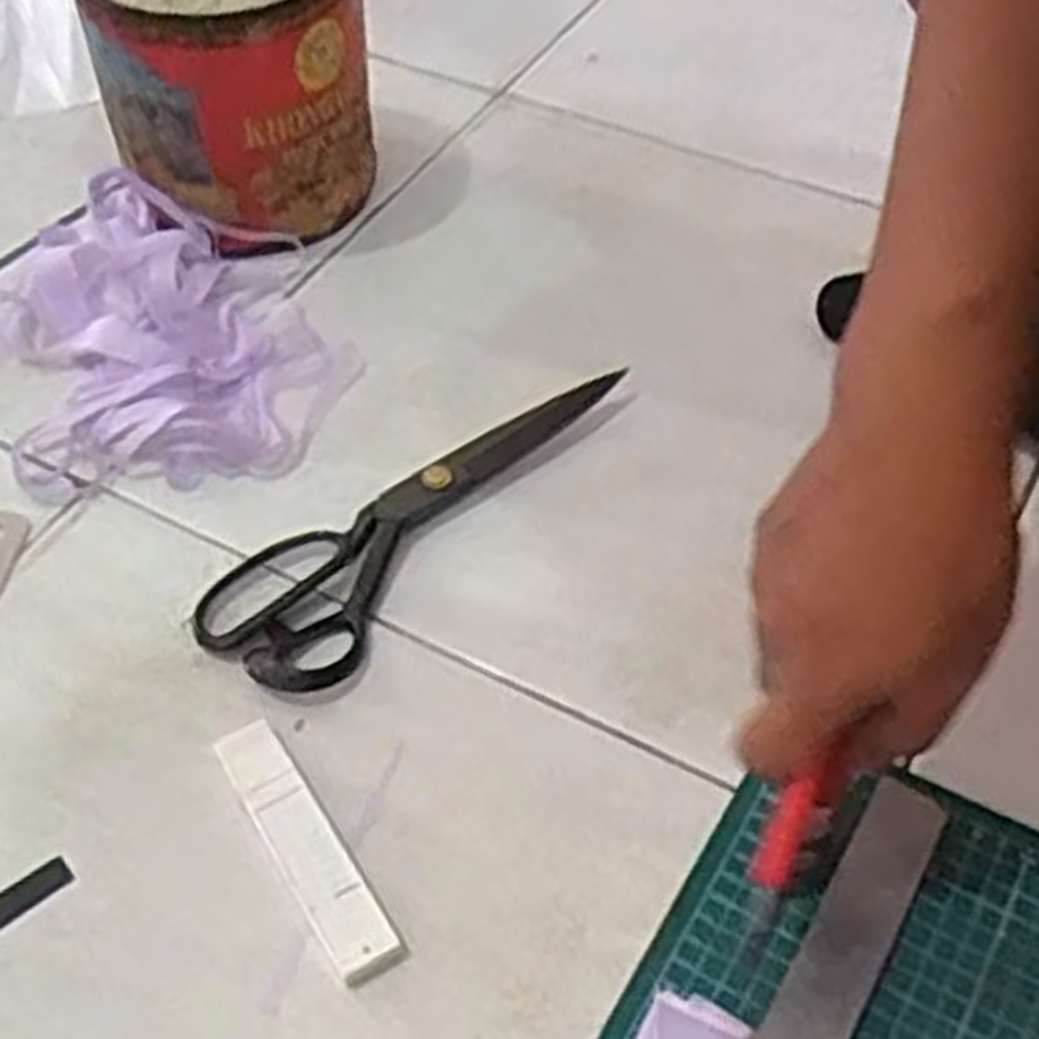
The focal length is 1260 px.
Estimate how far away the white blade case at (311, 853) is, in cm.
49.4
